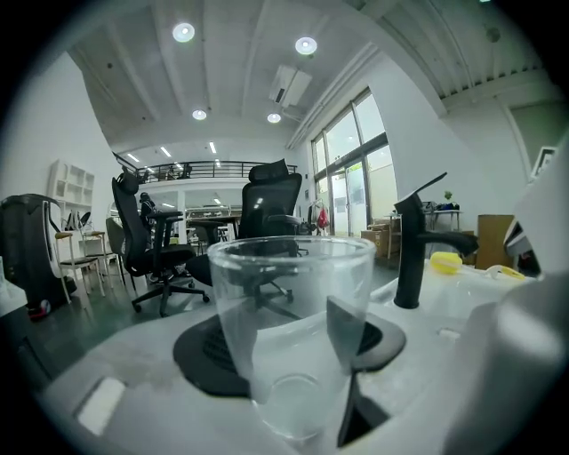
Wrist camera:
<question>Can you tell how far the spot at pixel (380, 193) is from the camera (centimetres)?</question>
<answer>271.0 centimetres</answer>
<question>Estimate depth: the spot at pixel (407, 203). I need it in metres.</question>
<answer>0.157 metres</answer>
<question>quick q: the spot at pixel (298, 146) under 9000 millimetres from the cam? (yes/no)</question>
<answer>yes</answer>
